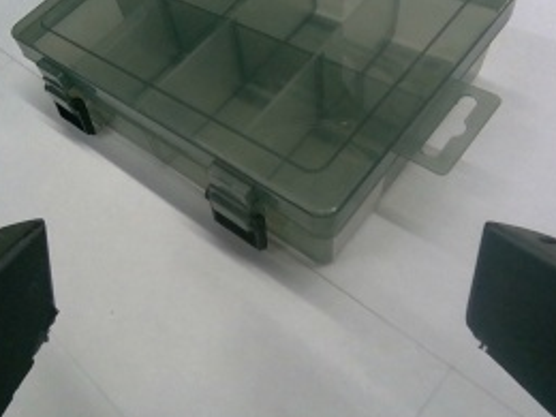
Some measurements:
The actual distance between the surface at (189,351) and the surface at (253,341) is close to 2.6 centimeters.
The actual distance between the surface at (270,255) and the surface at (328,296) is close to 3.0 centimeters.
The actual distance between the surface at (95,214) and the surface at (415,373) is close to 15.6 centimeters.
